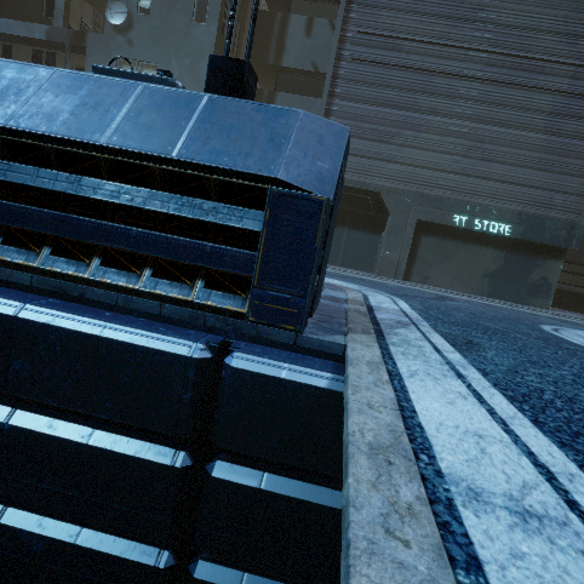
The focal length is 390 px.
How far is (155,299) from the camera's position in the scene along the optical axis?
11.8ft

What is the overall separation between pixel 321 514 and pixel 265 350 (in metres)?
1.37

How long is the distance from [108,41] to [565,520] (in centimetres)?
1958

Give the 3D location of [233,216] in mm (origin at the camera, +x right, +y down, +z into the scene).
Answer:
(-499, -646, 3356)

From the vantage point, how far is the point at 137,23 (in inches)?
606

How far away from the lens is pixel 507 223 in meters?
12.9

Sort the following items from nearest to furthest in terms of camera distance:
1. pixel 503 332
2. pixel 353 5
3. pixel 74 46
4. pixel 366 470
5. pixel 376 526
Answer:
pixel 376 526, pixel 366 470, pixel 503 332, pixel 353 5, pixel 74 46

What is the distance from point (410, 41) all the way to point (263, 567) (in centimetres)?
1469

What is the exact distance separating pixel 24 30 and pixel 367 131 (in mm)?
14461

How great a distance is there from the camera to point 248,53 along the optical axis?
5675 millimetres

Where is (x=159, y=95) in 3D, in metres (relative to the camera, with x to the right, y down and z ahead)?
(-1.28, -1.91, 3.85)

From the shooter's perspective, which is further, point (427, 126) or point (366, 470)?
point (427, 126)

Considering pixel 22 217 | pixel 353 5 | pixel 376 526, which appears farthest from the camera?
pixel 353 5

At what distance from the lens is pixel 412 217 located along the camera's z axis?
1329cm

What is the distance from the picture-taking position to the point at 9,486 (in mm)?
3418

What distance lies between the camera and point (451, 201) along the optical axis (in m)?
13.1

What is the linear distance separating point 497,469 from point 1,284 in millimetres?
4208

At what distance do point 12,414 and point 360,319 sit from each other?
3.48 meters

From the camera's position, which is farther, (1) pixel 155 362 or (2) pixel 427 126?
(2) pixel 427 126

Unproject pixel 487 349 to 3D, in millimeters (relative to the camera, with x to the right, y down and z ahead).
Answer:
(2201, 649, 4276)

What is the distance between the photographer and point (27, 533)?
3451 mm

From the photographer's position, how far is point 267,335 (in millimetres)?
3380

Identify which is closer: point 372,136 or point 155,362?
point 155,362
